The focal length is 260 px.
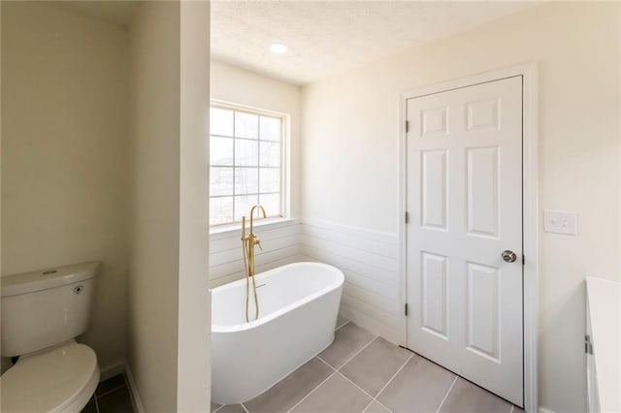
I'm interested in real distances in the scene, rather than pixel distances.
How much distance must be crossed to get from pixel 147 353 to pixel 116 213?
97cm

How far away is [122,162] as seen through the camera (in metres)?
1.80

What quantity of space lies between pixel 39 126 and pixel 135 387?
5.58 feet

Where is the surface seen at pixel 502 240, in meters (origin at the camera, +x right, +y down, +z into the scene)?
(1.27, 0.23, 1.70)

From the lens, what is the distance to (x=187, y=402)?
1026 millimetres

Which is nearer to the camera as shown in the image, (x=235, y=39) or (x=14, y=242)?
(x=14, y=242)

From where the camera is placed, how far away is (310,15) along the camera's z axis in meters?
1.62

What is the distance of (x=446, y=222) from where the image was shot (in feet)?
6.39

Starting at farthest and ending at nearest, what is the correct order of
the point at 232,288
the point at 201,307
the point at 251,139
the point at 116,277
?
the point at 251,139
the point at 232,288
the point at 116,277
the point at 201,307

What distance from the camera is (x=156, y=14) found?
1196 mm

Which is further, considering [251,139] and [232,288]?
[251,139]

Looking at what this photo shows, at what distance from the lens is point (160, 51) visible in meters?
1.15

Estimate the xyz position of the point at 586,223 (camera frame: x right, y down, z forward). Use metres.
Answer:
(1.52, 0.09, 1.41)

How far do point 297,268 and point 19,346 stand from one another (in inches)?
75.2

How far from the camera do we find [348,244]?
103 inches

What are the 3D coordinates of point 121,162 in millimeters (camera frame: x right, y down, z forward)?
(-1320, -309, 1793)

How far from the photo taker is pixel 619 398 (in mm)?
667

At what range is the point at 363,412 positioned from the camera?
1601mm

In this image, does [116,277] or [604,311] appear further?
[116,277]

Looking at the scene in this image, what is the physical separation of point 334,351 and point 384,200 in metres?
1.38

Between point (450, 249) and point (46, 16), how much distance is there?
3024 mm

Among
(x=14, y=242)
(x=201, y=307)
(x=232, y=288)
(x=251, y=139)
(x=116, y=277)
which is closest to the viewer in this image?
(x=201, y=307)

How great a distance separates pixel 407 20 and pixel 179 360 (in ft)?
7.38
